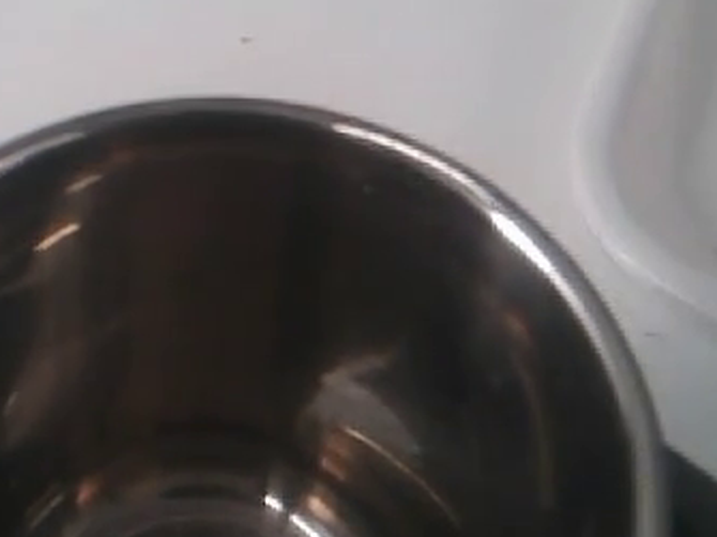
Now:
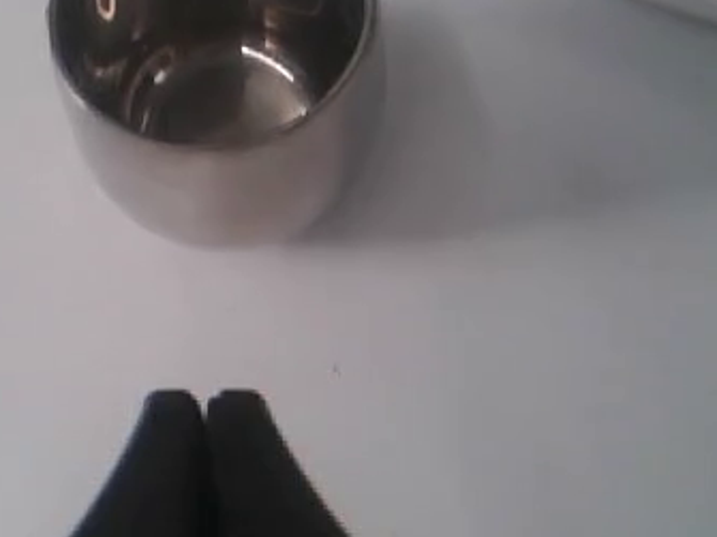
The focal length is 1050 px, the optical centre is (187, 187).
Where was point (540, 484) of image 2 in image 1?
out of view
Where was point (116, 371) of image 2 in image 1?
out of view
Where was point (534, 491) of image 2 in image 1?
out of view
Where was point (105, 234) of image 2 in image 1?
out of view
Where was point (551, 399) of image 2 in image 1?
out of view
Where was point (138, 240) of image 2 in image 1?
out of view
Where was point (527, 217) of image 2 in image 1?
out of view
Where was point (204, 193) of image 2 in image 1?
out of view
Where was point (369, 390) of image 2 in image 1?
out of view
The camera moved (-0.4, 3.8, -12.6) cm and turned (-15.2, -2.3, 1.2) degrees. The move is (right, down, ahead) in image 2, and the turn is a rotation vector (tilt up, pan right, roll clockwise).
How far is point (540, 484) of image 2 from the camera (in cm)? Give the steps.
Same point in image 1: out of view, so can't triangulate
Depth by eye ≈ 24.4 cm
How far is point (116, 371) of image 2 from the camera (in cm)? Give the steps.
Same point in image 1: out of view, so can't triangulate
Depth by eye ≈ 26.2 cm
